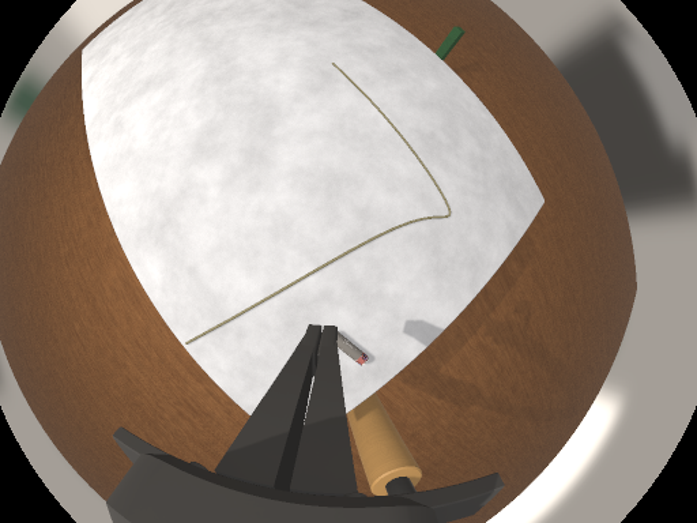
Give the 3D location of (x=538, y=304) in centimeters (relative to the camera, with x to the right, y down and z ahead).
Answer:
(142.4, 32.2, 133.6)

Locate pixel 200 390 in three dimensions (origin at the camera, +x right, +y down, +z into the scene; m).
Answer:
(-0.797, 0.694, 0.957)

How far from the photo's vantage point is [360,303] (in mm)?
265

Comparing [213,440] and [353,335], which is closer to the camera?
[353,335]

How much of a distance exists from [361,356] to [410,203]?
7.50 inches

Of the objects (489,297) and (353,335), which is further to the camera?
(489,297)

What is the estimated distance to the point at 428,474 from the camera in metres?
1.196

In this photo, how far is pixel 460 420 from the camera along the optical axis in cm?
122.4

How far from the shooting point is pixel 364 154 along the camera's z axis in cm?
26.6

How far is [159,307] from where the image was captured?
22.3cm

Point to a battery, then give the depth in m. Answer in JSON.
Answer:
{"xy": [351, 350], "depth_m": 0.249}

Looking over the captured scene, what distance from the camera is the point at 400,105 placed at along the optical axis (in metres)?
0.276

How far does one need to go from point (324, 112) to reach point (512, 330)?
1679mm

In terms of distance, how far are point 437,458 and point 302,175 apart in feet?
6.372

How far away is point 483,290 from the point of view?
123.1cm

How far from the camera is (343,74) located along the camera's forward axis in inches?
10.22

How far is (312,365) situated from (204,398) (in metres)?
1.336

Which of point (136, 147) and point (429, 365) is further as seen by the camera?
point (429, 365)
